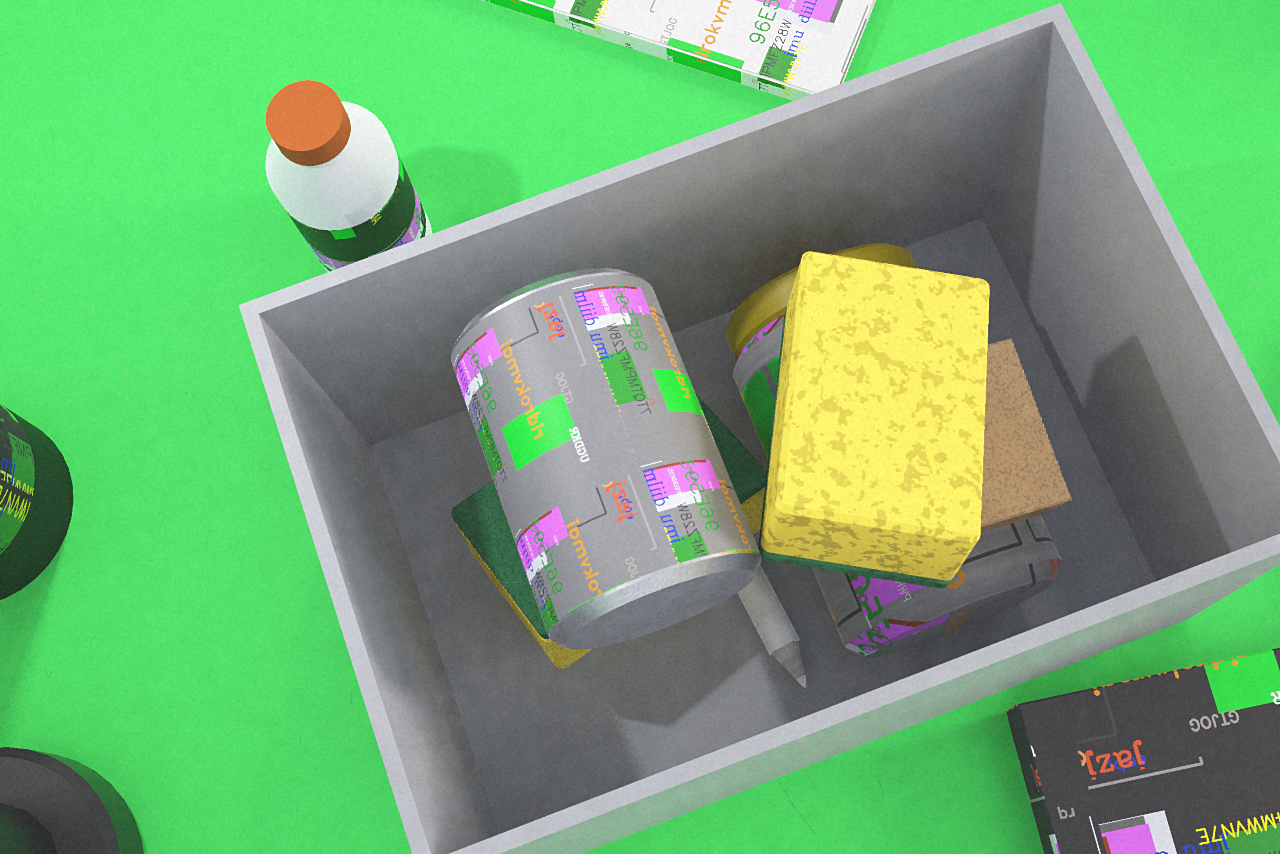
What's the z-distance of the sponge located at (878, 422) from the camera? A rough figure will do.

Along the camera's viewing axis, the sponge located at (878, 422) is 50 cm out.

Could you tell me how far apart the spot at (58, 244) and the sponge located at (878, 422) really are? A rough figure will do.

The spot at (58, 244) and the sponge located at (878, 422) sit about 42 cm from each other.

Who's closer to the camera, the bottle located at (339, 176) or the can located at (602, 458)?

Of the bottle located at (339, 176) and the can located at (602, 458), nearest the camera position is the can.

